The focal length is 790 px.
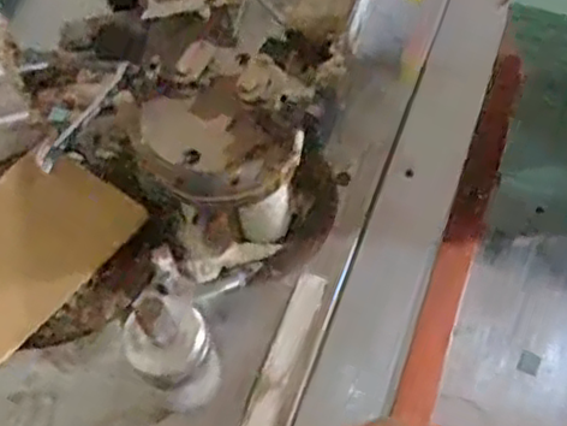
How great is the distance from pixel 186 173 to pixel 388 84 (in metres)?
0.23

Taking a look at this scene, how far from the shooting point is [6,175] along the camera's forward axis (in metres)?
0.71

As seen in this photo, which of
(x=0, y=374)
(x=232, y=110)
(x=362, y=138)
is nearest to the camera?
(x=232, y=110)

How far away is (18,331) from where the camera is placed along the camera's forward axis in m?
0.65

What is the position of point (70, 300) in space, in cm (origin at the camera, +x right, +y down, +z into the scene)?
(-17.1, 7.0, 65.8)

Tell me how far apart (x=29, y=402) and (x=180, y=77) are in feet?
0.90

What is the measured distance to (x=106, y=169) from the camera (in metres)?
0.70

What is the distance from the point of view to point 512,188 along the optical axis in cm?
67.3

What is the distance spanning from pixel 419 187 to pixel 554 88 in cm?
16.7

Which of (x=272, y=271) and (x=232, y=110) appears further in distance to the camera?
(x=272, y=271)

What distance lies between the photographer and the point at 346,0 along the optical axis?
0.74 m

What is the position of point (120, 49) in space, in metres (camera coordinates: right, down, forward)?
(-0.143, -0.144, 0.709)

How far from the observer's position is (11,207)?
68.5 centimetres

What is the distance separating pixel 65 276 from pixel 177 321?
175 millimetres

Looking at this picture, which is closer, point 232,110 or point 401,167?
point 232,110

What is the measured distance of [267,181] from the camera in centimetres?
57.9

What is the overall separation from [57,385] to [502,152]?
404 millimetres

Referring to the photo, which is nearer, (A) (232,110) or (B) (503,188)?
(A) (232,110)

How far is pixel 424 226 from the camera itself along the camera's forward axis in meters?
0.72

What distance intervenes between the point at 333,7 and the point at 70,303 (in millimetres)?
363

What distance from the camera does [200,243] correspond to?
684 millimetres

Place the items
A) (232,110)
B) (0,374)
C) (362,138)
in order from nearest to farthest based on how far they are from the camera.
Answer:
(232,110)
(0,374)
(362,138)

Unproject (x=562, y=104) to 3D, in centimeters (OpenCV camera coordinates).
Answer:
(21.5, -8.4, 59.1)
